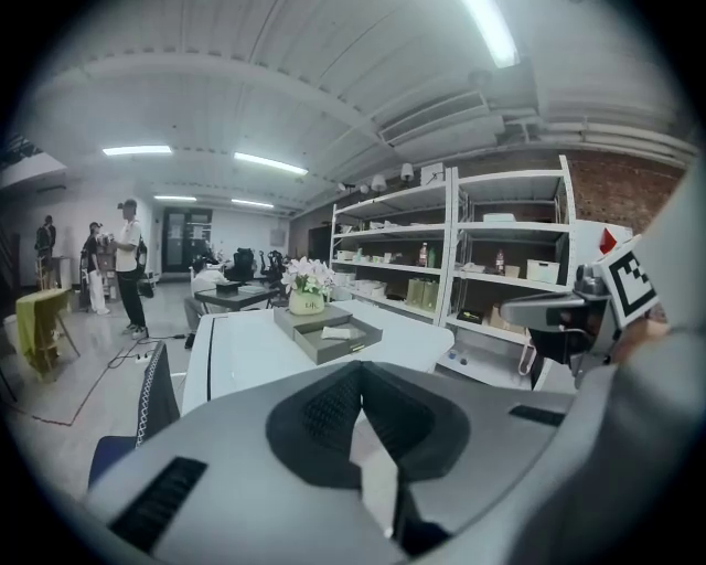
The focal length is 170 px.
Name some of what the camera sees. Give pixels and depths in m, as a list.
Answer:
- container (328, 334): 0.502 m

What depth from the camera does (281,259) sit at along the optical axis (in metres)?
4.870

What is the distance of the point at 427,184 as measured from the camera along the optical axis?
4.966 ft

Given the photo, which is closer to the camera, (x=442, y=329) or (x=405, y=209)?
(x=442, y=329)

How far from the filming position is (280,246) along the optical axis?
5673mm

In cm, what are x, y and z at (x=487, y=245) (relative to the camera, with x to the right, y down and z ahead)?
(149.3, -41.8, 158.9)

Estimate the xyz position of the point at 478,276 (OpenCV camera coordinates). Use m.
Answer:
(1.000, -0.047, 1.184)

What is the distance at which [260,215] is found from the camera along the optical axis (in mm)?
5295

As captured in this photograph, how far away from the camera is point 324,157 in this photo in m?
2.600

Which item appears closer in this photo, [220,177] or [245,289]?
[245,289]

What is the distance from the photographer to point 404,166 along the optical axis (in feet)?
5.685

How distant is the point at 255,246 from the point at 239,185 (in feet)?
7.088

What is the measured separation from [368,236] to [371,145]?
1.524 meters

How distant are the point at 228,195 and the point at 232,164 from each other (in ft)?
6.567

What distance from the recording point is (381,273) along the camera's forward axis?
278.8 cm

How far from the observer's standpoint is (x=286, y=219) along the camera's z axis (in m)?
5.707

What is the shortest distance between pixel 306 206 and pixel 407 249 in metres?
4.090

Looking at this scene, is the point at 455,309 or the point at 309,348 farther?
the point at 455,309
